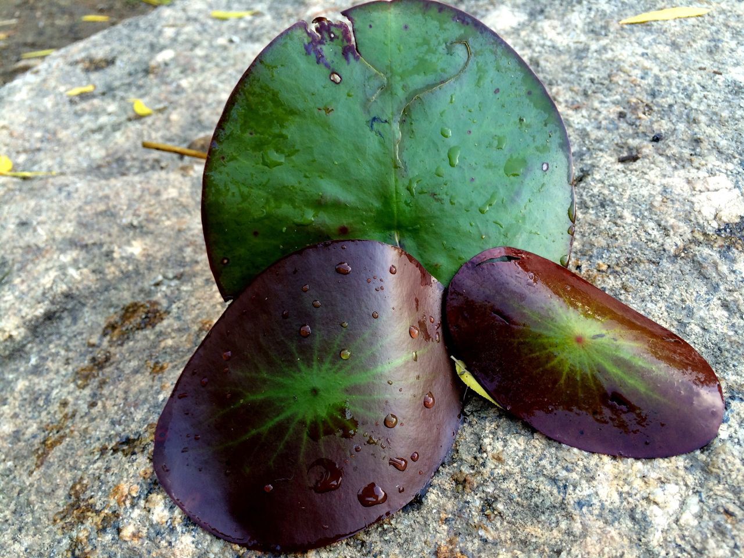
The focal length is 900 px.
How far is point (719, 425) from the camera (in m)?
0.28
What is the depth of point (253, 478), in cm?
27.3
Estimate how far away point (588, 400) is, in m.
0.28
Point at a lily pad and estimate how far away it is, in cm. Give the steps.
Location: (314, 401)
Endpoints: (204, 526), (425, 272)
Size in pixels = √((425 − 204)² + (526 − 272)²) = 337 px
Physical size ≈ 10.3 cm
Distance = focal length × physical size / size in pixels = 900 × 10.3 / 337 = 27.5 cm
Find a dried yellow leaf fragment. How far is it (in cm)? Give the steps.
Location: (666, 15)
Endpoints: (619, 22), (709, 10)
Size in pixels = √((709 − 619)² + (22 − 10)²) = 91 px
Physical size ≈ 4.1 cm
Distance = focal length × physical size / size in pixels = 900 × 4.1 / 91 = 40.5 cm
